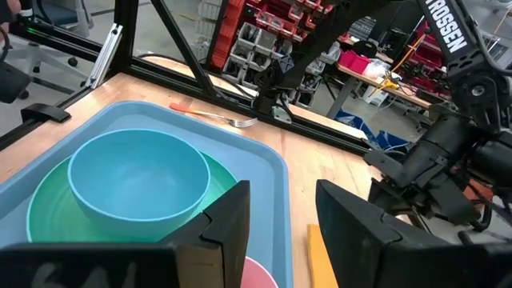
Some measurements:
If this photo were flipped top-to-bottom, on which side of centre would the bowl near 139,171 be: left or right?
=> left
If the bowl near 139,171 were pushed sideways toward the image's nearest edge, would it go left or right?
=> left
